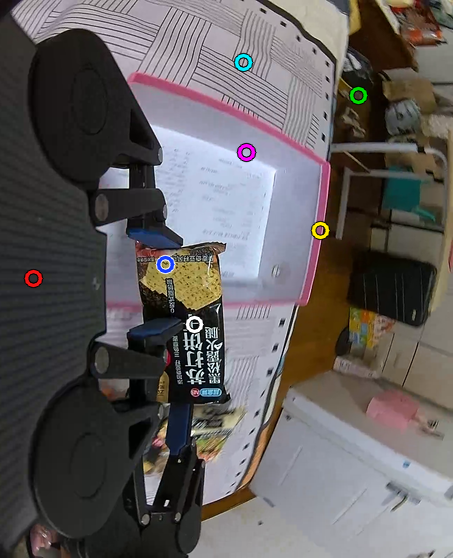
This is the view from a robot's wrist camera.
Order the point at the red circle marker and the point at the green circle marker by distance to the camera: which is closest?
the point at the red circle marker

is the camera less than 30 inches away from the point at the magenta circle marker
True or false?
true

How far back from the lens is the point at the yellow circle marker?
about 13.7 inches

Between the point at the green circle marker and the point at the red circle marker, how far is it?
about 63.6 inches

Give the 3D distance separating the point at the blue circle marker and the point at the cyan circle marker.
about 14.7 inches

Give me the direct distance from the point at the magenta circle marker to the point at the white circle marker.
about 11.4 inches

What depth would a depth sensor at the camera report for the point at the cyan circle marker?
about 12.0 inches

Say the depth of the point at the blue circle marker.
about 6.2 inches

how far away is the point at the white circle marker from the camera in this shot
about 6.6 inches

